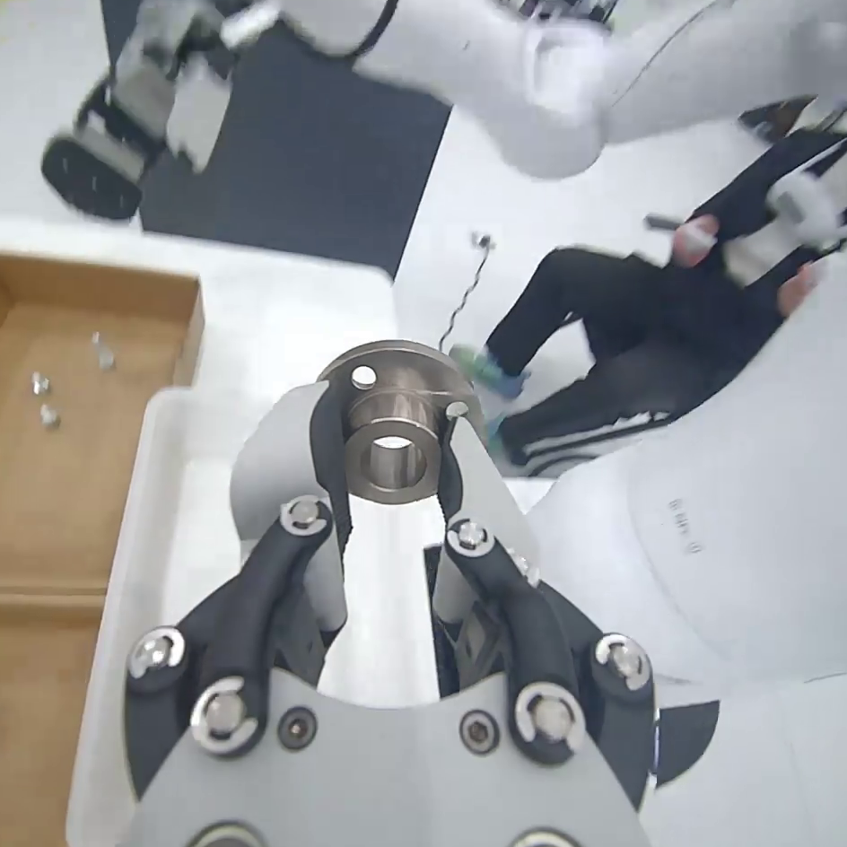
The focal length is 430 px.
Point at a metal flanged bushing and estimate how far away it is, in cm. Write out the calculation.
Location: (396, 389)
Endpoints: (386, 341), (426, 496)
Size in the image = √((426 - 386)² + (496 - 341)²) = 160 px
Physical size ≈ 5.0 cm
Distance from the camera = focal length × physical size / size in the image = 430 × 5.0 / 160 = 13.4 cm
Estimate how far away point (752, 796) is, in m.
1.029
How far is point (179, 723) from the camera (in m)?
0.065
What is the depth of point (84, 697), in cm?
30.0
